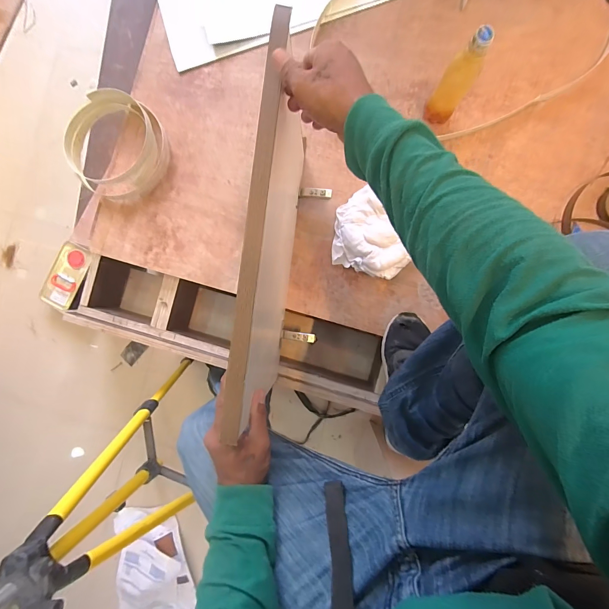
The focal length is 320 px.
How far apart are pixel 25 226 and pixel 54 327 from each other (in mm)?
383

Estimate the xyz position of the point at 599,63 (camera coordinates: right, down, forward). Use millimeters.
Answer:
(605, -494, 658)

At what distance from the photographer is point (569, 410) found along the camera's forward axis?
0.565ft

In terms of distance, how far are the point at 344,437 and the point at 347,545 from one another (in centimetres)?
65.8

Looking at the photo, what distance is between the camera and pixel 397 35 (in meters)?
0.675

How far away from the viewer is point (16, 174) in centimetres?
114.6

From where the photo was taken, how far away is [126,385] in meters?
1.096

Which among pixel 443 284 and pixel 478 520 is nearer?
pixel 443 284

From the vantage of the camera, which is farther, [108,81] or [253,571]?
[108,81]

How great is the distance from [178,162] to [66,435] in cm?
128.1

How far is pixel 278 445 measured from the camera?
0.484 m

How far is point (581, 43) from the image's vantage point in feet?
2.192

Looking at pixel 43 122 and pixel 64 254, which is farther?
pixel 43 122

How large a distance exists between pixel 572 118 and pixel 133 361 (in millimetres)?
1342

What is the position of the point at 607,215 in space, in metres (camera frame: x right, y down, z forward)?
(0.626, -0.184, 0.663)

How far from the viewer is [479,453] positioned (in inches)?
12.92

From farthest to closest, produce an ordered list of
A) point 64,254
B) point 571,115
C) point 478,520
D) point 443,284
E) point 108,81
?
point 108,81 → point 64,254 → point 571,115 → point 478,520 → point 443,284

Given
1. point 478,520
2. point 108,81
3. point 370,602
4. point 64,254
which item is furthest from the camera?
point 108,81

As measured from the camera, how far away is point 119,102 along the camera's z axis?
2.394 ft

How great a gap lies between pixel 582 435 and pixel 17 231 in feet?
5.261

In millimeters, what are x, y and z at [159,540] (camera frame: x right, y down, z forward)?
(-465, 757, 1033)

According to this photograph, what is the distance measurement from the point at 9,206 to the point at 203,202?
947 millimetres

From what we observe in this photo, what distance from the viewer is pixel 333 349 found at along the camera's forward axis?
852 millimetres
